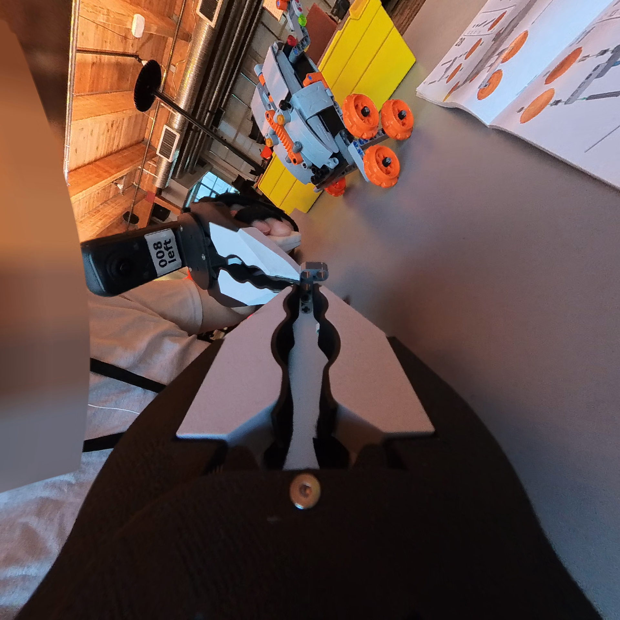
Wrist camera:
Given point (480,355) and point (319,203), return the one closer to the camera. point (480,355)
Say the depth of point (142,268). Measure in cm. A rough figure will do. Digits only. 23
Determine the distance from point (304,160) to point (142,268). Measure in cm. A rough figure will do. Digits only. 19
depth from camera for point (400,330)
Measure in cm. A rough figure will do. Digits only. 16
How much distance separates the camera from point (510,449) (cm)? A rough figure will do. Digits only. 9
